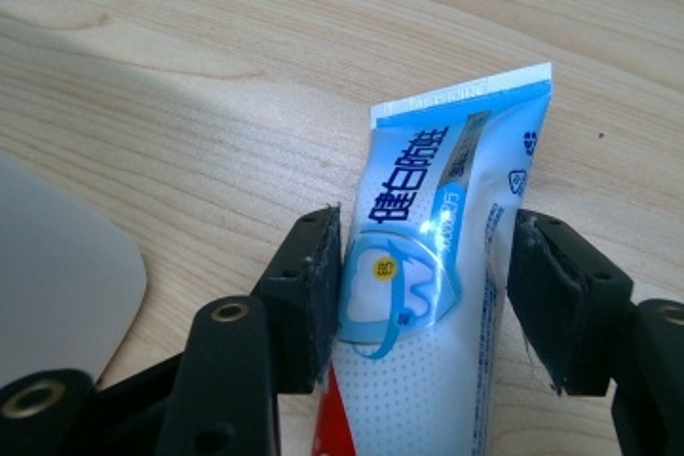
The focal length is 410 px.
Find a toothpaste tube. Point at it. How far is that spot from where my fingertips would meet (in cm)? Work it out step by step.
Where the fingertips would meet: at (425, 251), depth ≈ 11.2 cm
Toothpaste tube: at (453, 135), depth ≈ 9.6 cm
Ahead = object depth − fingertip depth = 9.6 − 11.2 = -1.6 cm
Right of the fingertips ≈ 0.5 cm
Down from the fingertips ≈ -2.8 cm
Total distance = √(ahead² + right² + down²) = √((-1.6)² + 0.5² + (-2.8)²) = 3.3 cm
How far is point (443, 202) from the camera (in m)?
0.080
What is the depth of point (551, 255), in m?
0.082
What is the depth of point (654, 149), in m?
0.143
